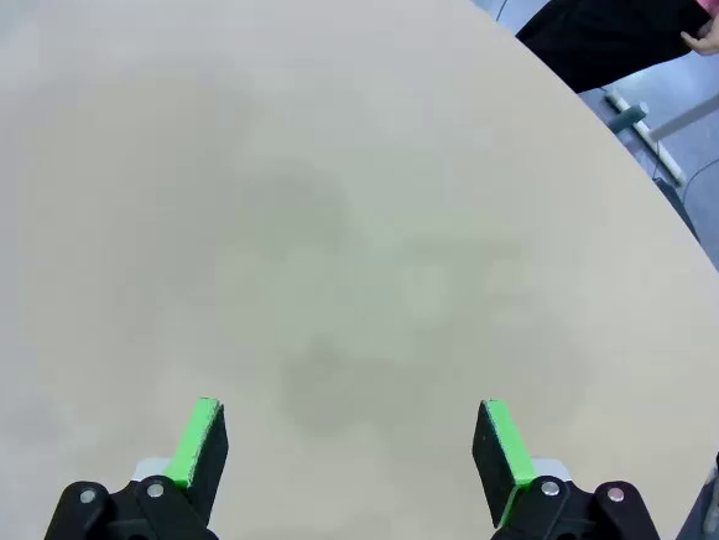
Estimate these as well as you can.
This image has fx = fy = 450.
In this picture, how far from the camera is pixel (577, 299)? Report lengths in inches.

12.0

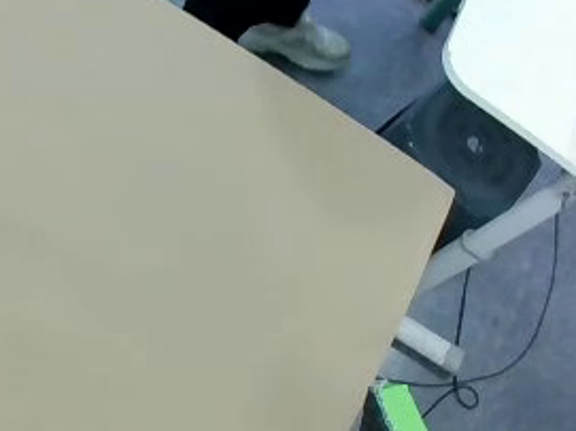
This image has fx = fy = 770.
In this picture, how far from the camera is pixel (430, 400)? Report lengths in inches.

68.0

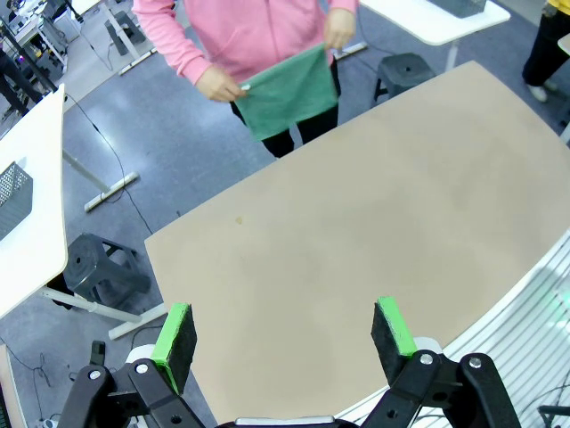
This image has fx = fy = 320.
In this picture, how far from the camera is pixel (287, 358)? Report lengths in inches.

24.9

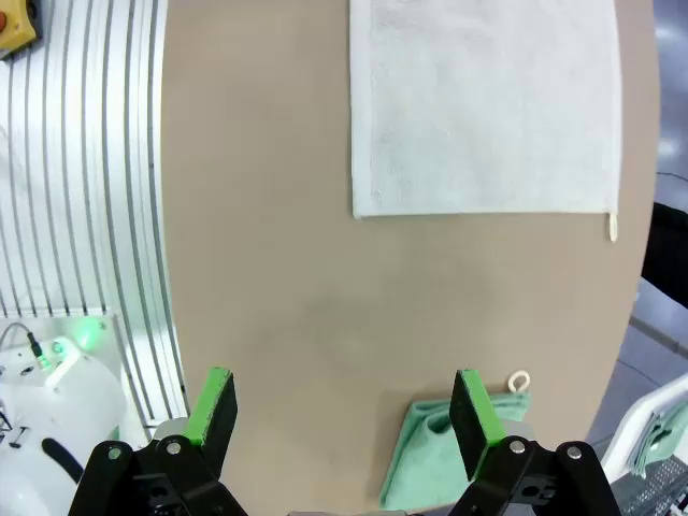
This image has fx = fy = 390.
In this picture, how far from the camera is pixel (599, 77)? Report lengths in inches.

13.6

